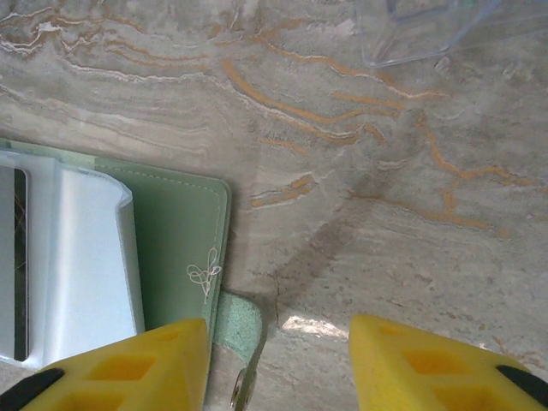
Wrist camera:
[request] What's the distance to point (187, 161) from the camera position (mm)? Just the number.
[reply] 124
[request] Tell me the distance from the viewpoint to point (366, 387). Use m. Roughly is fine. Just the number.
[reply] 0.07
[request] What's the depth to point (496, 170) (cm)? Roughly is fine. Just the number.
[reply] 10
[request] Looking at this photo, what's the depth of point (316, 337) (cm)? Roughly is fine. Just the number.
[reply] 12
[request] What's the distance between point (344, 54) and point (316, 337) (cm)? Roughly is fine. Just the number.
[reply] 10
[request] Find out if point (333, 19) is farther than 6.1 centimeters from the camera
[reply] yes
